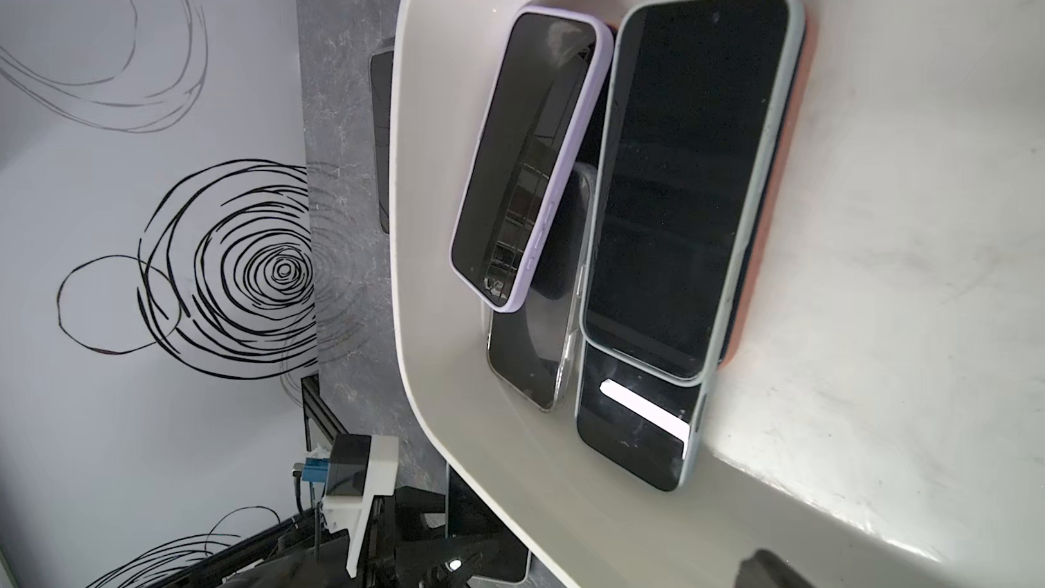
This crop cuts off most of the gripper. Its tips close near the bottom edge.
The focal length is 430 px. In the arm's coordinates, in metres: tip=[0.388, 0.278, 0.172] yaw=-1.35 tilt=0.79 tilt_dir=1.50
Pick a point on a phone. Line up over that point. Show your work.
Phone: pixel (559, 45)
Going straight down, the gripper lands at: (770, 380)
Error right in the picture ~ -0.110 m
Error up in the picture ~ 0.148 m
Picture right, in the arm's axes = (cos(yaw), sin(yaw)) = (cos(-1.35), sin(-1.35)) = (0.219, -0.976)
Picture up, in the arm's axes = (-sin(yaw), cos(yaw)) = (0.976, 0.219)
Move = error right * picture right + error up * picture up = -0.110 * (0.219, -0.976) + 0.148 * (0.976, 0.219) = (0.120, 0.140) m
Goal = tip + move = (0.388, 0.278) + (0.120, 0.140) = (0.508, 0.418) m
Distance to move = sqrt(0.120**2 + 0.140**2) = 0.184 m
Already lined up (within 0.02 m)? 0.184 >= 0.02, so no
